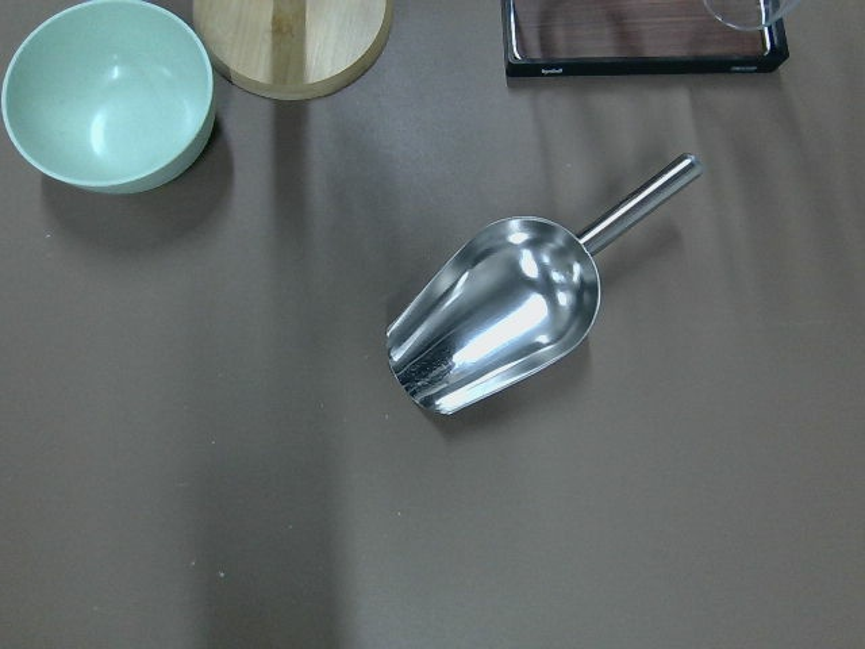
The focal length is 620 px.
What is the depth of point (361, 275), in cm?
44.1
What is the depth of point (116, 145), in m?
0.446
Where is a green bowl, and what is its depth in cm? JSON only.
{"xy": [110, 84], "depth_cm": 44.9}
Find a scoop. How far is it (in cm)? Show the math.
Location: (511, 303)
Opposite edges: (502, 220), (592, 321)
Size in pixels = sqrt((592 - 502)^2 + (321 - 220)^2) = 135 px
Real size ≈ 8.7 cm
Depth = focal length * real size / size in pixels = 620 * 8.7 / 135 = 40.0 cm
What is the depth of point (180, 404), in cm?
41.8
